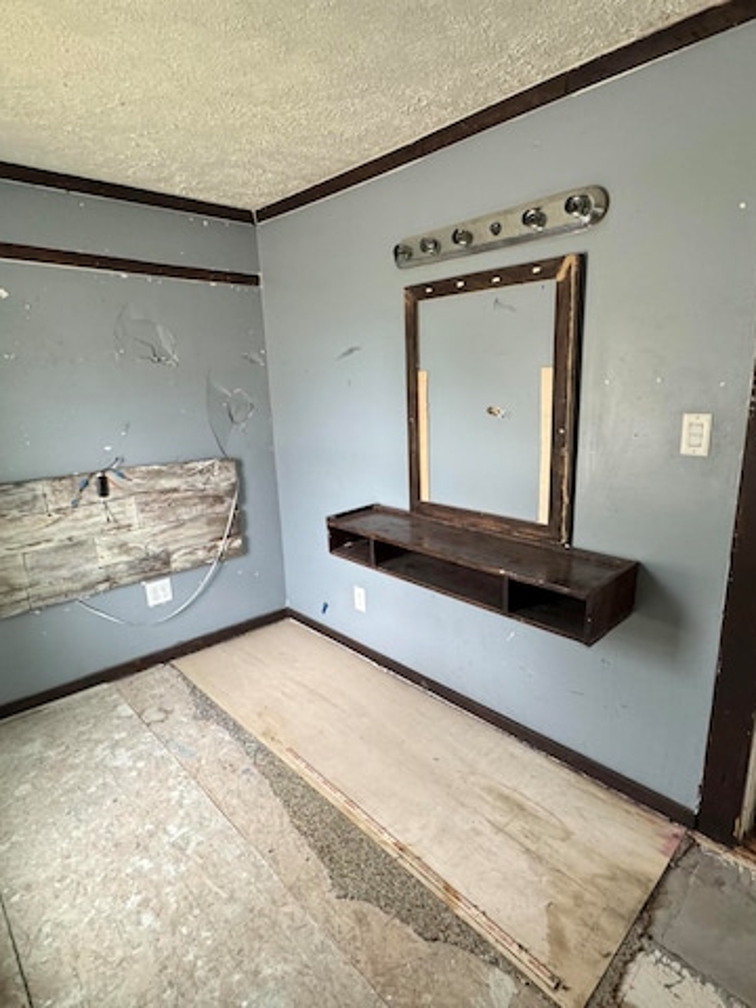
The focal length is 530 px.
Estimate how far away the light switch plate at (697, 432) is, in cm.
144.8
